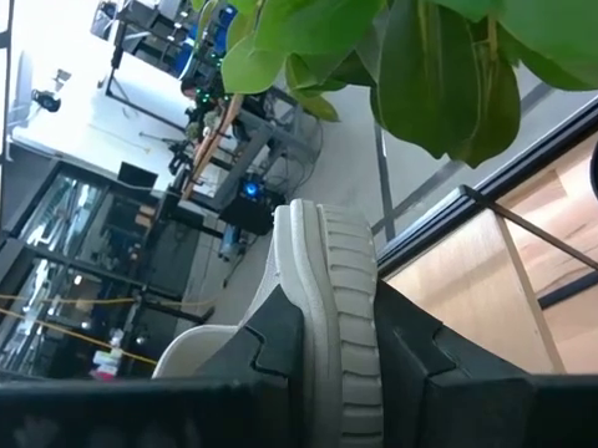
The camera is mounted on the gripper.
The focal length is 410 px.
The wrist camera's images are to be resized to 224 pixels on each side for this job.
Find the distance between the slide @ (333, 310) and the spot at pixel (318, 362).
1.1 cm

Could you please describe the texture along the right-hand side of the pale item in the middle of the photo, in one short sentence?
It has a row of raised ridges running across it.

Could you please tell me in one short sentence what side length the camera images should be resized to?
They should be resized to 224 pixels on each side.

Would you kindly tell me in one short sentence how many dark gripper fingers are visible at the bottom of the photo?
There are two dark gripper fingers.

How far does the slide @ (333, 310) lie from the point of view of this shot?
8.5 cm

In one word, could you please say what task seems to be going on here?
Grasping

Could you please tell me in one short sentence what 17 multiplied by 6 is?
17 multiplied by 6 is 102.

